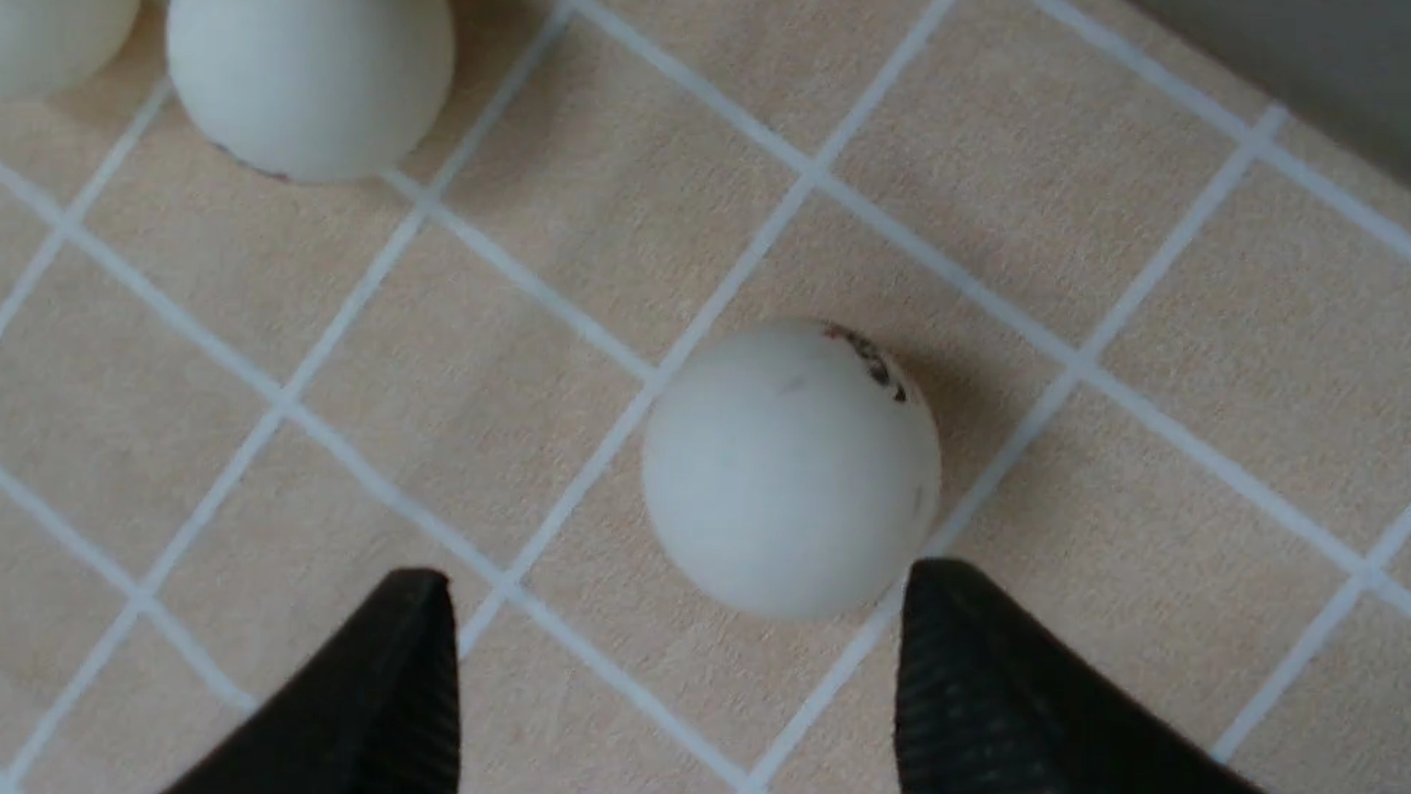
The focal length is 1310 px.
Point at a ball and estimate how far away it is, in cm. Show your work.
Location: (790, 431)
Opposite edges: (791, 320), (791, 619)
Size in pixels = 619 - 320 = 299 px
Real size ≈ 3.9 cm
Distance from the camera = focal length · real size / size in pixels = 1310 · 3.9 / 299 = 17.1 cm
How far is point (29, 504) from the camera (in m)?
0.222
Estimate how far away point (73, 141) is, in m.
0.225
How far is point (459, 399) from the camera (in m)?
0.210
